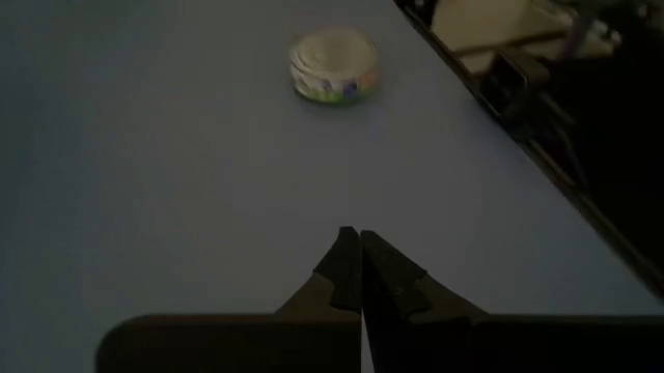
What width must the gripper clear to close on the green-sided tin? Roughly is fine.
The green-sided tin: about 8 cm.
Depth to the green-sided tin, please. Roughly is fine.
I'd estimate 32 cm.
